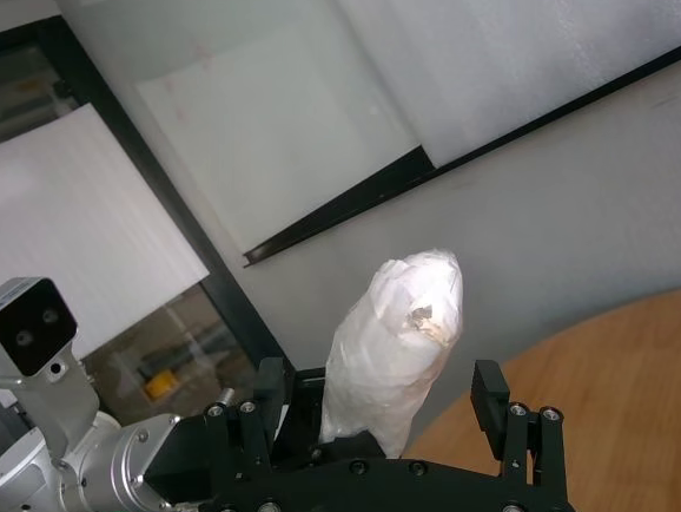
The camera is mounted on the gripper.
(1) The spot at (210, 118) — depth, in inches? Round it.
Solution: 56 inches
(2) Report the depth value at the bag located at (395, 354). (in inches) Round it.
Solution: 7 inches
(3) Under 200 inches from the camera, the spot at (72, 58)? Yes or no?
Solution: yes
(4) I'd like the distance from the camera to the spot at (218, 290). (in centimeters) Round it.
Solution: 220 centimeters
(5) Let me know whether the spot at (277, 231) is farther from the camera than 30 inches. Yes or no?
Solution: yes
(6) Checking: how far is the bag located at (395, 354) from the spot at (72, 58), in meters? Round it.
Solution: 2.39 meters
